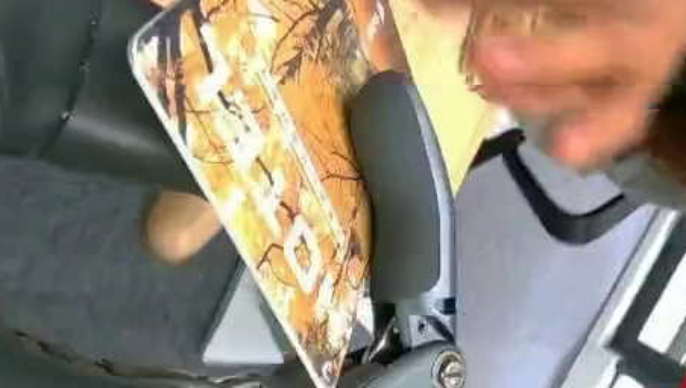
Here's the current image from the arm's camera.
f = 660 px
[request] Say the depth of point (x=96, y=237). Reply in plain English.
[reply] 4.0ft.
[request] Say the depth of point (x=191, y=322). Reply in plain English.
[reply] 4.7ft.
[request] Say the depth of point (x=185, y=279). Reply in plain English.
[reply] 4.5ft.
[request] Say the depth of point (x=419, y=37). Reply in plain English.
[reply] 1.6ft.
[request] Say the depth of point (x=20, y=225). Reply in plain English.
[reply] 3.7ft.
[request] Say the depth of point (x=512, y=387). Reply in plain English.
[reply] 7.9ft.
